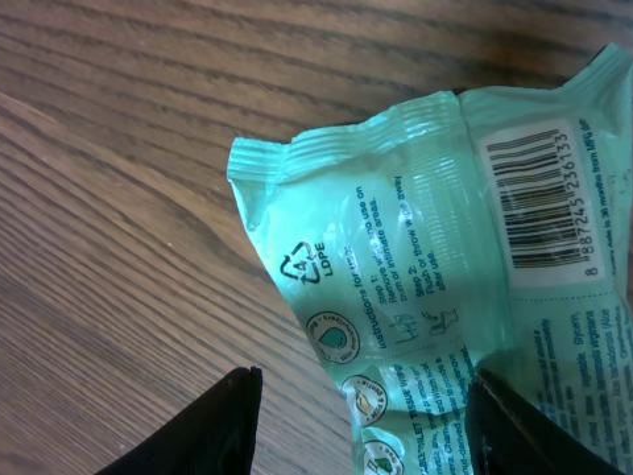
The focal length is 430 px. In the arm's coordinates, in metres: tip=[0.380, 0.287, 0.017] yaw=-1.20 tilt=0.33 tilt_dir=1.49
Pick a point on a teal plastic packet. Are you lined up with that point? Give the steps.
Teal plastic packet: at (437, 213)
Spot straight below the gripper: (360, 392)
Offset right in the image ≈ 0.014 m
Offset up in the image ≈ 0.042 m
Image right, in the arm's axes = (cos(yaw), sin(yaw)) = (cos(-1.20), sin(-1.20)) = (0.362, -0.932)
Image up, in the arm's axes = (-sin(yaw), cos(yaw)) = (0.932, 0.362)
Move = offset right × image right + offset up × image up = 0.014 × (0.362, -0.932) + 0.042 × (0.932, 0.362) = (0.044, 0.002) m
Goal = tip + move = (0.380, 0.287) + (0.044, 0.002) = (0.424, 0.289) m
Length of the move = √(0.044² + 0.002²) = 0.044 m
Lined up (within 0.02 m)? 0.044 ≥ 0.02, so no
